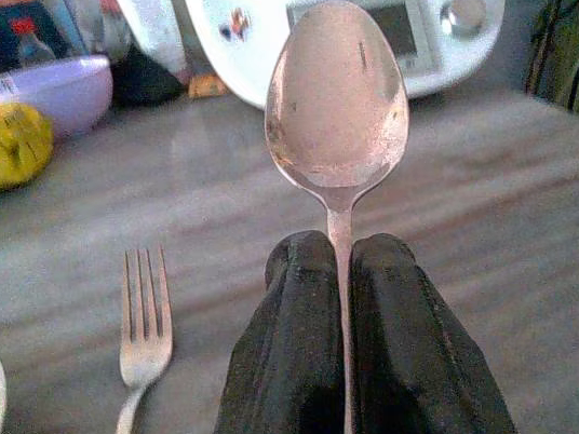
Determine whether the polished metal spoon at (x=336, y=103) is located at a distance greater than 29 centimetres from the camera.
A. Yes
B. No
B.
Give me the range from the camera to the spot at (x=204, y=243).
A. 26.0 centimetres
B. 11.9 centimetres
A.
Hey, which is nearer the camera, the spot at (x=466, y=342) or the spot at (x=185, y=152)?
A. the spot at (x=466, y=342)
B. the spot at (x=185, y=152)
A.
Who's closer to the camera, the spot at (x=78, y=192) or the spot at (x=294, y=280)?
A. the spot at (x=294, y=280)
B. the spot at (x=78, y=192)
A.
